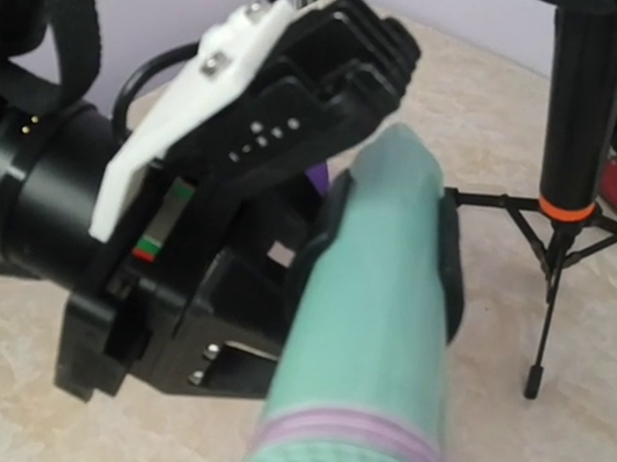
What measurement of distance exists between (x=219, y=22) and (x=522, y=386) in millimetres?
526

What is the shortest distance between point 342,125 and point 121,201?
67 mm

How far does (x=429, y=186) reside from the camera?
195 mm

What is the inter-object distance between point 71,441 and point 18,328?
0.349 feet

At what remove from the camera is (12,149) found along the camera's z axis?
19.3 cm

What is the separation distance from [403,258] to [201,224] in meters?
0.066

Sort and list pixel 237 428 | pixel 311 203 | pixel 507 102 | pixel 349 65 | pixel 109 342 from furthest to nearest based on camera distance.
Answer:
pixel 507 102 → pixel 237 428 → pixel 311 203 → pixel 109 342 → pixel 349 65

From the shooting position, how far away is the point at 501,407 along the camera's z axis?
0.425m

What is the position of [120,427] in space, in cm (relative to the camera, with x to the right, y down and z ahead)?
(-11.9, 12.4, 41.9)

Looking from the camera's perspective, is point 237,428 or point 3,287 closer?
point 237,428

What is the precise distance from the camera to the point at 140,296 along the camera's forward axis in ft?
0.596

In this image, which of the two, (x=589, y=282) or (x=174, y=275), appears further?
(x=589, y=282)

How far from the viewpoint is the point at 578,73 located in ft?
0.973

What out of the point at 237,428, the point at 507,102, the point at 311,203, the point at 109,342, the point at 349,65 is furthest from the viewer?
the point at 507,102

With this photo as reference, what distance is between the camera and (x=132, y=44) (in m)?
0.683

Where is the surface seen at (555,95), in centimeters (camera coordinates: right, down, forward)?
(11.8, -6.5, 32.0)

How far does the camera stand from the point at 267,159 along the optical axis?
0.512 ft

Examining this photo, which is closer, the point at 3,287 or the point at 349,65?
the point at 349,65

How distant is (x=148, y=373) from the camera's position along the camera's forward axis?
213 mm

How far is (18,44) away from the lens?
0.623ft

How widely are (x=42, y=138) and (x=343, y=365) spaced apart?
0.408ft

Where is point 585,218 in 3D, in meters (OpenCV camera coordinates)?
(0.157, -0.007, 0.378)

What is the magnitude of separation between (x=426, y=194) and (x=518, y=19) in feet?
1.817
